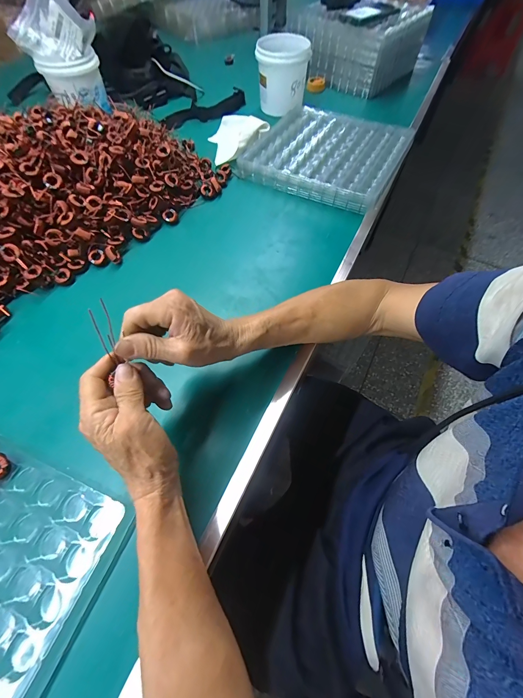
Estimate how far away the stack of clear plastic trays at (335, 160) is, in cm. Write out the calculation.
Opposite edges: (253, 141), (391, 177)
Real size ≈ 30.7 cm
Size in the image = √((391 − 253)² + (177 − 141)²) = 143 px
Focal length ≈ 290 px
Distance = focal length × real size ÷ size in the image = 290 × 30.7 ÷ 143 = 62.3 cm
